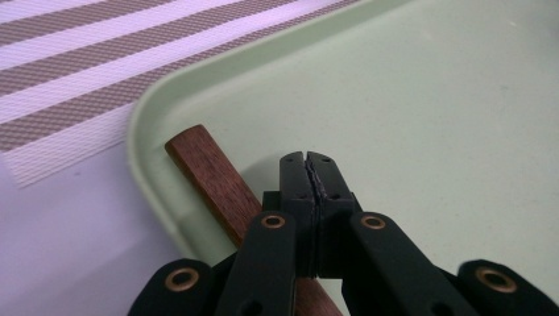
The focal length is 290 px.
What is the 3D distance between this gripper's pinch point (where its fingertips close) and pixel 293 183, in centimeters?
3.1

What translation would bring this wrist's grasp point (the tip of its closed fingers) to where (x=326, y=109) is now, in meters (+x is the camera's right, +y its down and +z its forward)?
(0.013, -0.031, 0.028)

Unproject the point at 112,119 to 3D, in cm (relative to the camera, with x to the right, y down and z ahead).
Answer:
(-6.7, -1.6, 11.4)

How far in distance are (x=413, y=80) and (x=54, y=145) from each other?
177 millimetres

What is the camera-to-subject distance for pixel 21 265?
0.09 meters

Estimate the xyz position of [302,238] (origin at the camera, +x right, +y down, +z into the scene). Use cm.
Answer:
(0.6, 2.2, 7.8)

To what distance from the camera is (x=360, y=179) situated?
13.0 centimetres

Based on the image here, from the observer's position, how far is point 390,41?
0.575 ft

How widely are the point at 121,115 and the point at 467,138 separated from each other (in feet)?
0.57

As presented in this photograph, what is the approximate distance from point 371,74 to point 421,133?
42mm

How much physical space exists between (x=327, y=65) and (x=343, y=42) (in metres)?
0.02

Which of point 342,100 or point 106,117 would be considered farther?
point 342,100

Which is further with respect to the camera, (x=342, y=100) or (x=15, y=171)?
(x=342, y=100)

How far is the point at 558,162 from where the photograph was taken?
0.17m

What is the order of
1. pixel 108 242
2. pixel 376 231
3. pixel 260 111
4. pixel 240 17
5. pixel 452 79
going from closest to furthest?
1. pixel 376 231
2. pixel 108 242
3. pixel 260 111
4. pixel 240 17
5. pixel 452 79

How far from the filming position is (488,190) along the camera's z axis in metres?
0.15

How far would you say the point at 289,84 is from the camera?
0.464 ft

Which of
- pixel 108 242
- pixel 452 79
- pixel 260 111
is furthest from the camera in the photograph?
pixel 452 79

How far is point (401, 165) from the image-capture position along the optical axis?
0.456ft

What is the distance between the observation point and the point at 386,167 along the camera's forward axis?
0.447 ft

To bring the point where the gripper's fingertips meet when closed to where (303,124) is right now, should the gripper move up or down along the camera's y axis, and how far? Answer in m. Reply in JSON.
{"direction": "up", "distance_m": 0.023}

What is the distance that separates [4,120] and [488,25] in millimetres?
292

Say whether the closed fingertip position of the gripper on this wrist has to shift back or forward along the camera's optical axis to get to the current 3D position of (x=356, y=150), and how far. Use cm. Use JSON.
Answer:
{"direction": "forward", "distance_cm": 2.2}

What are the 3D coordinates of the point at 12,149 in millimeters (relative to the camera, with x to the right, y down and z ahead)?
(-95, -3, 101)

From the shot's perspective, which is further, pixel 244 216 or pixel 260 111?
pixel 260 111

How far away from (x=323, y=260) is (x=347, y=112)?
0.09 meters

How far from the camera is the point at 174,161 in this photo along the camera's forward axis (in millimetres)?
110
